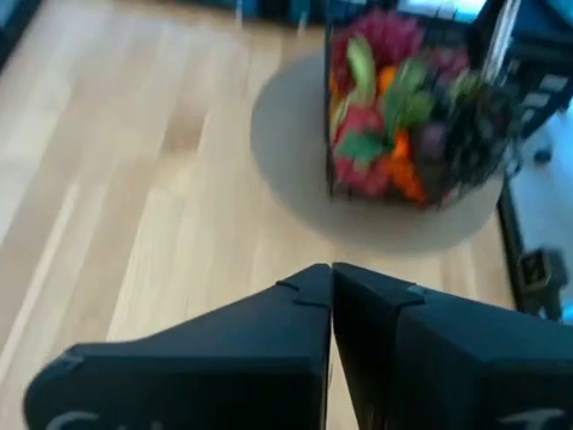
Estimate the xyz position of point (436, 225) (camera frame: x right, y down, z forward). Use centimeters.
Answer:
(20.2, 1.4, 51.7)

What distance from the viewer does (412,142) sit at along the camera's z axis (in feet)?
1.335

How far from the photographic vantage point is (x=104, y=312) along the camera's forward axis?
405 millimetres

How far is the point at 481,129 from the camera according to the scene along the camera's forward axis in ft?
1.407

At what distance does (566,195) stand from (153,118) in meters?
1.627

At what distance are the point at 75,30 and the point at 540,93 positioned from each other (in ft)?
2.802

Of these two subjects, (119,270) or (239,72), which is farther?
(239,72)

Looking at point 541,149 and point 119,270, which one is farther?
point 541,149

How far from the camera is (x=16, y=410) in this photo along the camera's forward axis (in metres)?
0.352

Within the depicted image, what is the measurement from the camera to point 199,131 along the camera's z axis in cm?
54.3

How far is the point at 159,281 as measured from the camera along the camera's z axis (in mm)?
430

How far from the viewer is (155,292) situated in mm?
423

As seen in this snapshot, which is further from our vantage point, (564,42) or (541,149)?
(541,149)

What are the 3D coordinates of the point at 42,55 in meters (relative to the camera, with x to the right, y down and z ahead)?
(-0.362, -0.236, 0.575)

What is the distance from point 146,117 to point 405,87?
0.350 m

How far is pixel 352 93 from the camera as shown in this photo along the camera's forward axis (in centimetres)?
48.2

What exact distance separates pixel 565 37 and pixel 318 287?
0.912m

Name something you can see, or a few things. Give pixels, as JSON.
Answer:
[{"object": "basket", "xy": [328, 131]}]
